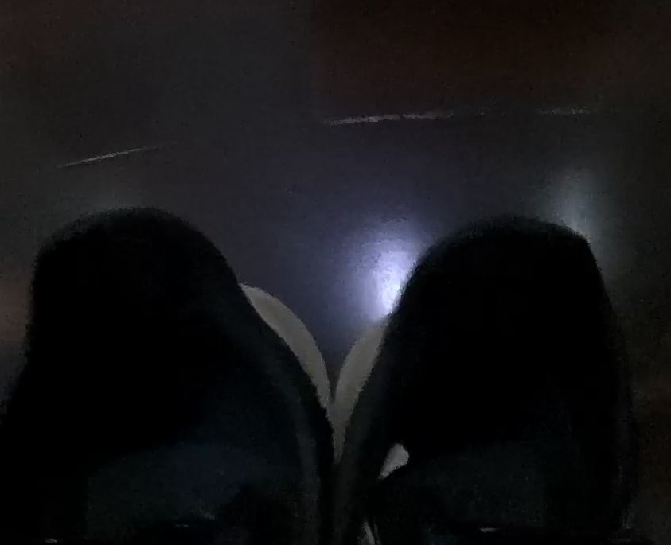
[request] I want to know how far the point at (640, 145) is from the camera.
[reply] About 8.9 inches.
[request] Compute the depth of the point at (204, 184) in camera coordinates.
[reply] About 8.8 inches.
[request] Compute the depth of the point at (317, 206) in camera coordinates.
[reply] About 8.6 inches.
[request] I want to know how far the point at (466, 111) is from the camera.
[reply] About 9.1 inches.
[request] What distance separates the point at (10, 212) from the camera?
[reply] About 8.8 inches.
